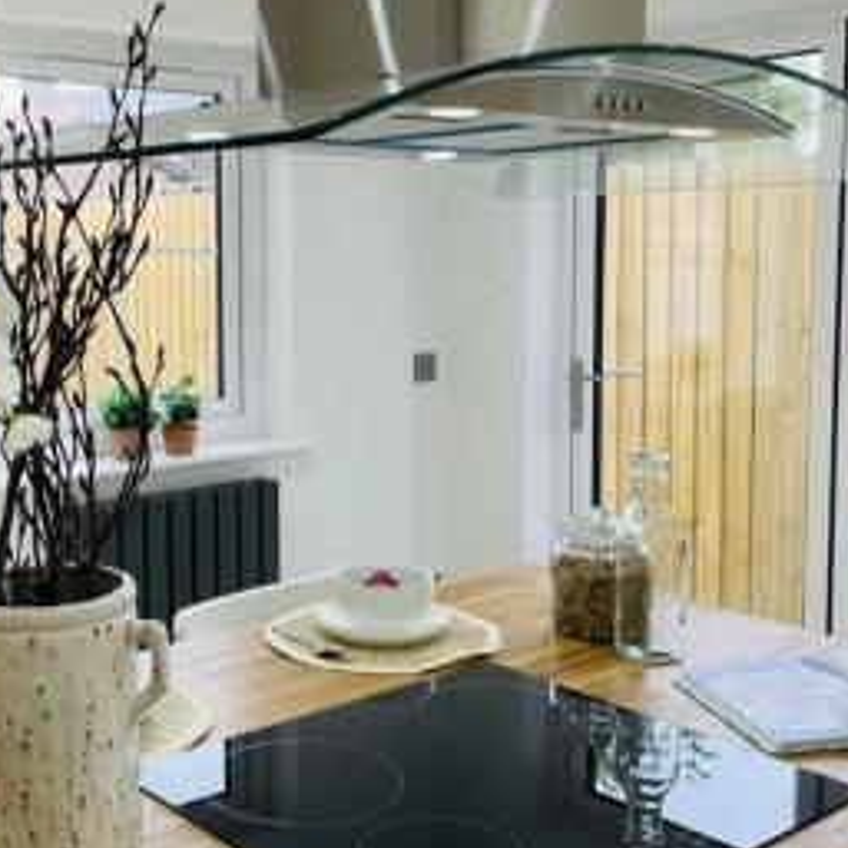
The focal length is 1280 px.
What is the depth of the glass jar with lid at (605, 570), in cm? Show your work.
Opposite edges: (599, 509), (600, 646)
Real size ≈ 20.9 cm
Size in the image = √((600 − 599)² + (646 − 509)²) = 137 px
Distance = focal length × real size / size in the image = 1280 × 20.9 / 137 = 195.3 cm
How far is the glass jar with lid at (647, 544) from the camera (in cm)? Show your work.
Opposite edges: (651, 449), (651, 665)
Real size ≈ 31.6 cm
Size in the image = 665 − 449 = 216 px
Distance = focal length × real size / size in the image = 1280 × 31.6 / 216 = 187.3 cm
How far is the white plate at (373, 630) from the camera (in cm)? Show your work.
Opposite edges: (315, 621), (450, 624)
Real size ≈ 20.6 cm
Size in the image = √((450 − 315)² + (624 − 621)²) = 135 px
Distance = focal length × real size / size in the image = 1280 × 20.6 / 135 = 195.3 cm
